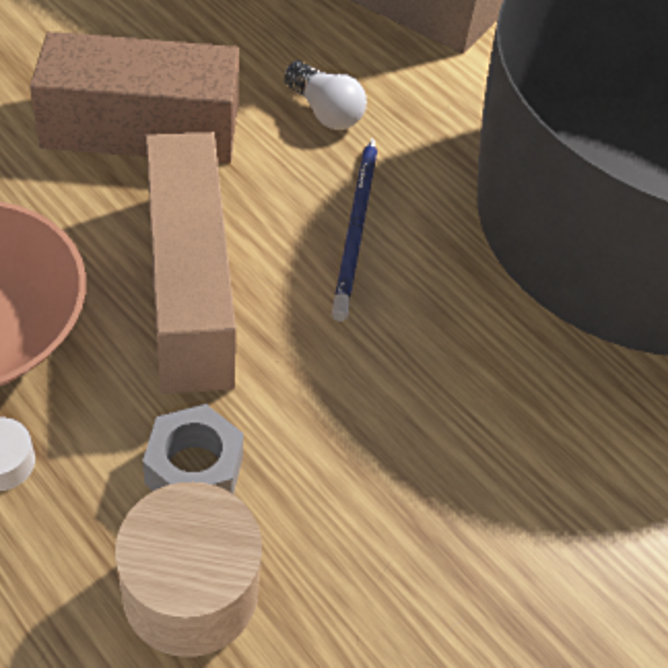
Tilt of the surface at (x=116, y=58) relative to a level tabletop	0°
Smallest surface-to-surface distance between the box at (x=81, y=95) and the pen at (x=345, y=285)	7 centimeters
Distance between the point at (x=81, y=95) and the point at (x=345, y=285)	17 centimeters
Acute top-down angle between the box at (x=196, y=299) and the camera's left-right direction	82°
